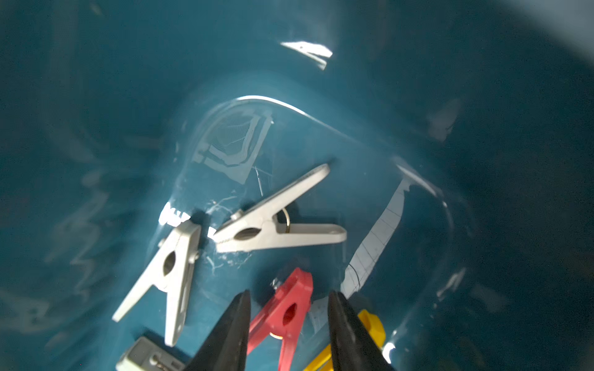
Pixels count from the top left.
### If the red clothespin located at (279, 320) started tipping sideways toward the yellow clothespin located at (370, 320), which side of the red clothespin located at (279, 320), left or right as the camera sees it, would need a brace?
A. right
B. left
A. right

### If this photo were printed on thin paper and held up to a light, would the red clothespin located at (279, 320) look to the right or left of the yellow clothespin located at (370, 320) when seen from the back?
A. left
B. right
B. right

